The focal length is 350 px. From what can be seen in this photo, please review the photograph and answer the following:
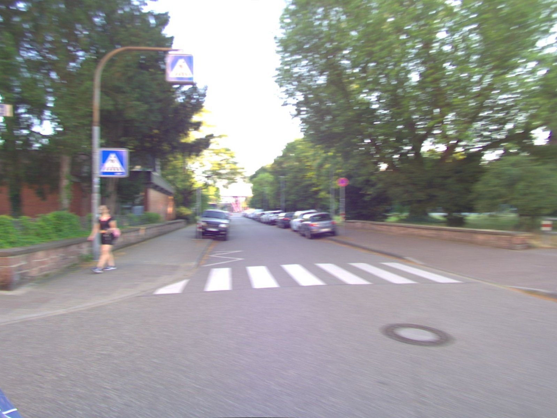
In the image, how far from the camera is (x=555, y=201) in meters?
12.0

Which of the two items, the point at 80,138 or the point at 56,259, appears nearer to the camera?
the point at 56,259

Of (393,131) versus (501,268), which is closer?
(501,268)

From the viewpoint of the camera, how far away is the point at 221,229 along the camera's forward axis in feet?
63.3

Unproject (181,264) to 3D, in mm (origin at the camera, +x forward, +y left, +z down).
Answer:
(9978, 2832, 1573)

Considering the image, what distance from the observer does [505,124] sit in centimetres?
1839

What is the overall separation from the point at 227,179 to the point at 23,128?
26.8 m

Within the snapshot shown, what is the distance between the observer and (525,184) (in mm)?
12470

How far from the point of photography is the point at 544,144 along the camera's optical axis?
561 inches

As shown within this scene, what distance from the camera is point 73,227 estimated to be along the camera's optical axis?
1000 cm

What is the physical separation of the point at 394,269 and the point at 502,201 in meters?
6.50

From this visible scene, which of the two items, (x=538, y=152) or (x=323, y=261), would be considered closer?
(x=323, y=261)

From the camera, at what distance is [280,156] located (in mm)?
58575

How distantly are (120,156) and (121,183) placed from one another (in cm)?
842

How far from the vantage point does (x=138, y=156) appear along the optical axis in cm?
1814

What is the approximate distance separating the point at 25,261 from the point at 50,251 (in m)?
0.97

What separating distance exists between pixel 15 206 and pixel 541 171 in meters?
21.1

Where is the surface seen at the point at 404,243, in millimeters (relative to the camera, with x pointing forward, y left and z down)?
(14839, -5217, 1404)

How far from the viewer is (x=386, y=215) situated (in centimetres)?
3089

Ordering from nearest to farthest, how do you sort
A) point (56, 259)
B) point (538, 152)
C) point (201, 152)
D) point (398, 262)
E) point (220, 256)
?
point (56, 259) → point (398, 262) → point (220, 256) → point (538, 152) → point (201, 152)

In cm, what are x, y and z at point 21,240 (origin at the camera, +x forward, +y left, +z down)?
(706, 546, 65)

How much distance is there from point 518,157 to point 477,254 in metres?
4.18

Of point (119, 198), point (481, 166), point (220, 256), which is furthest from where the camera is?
point (119, 198)
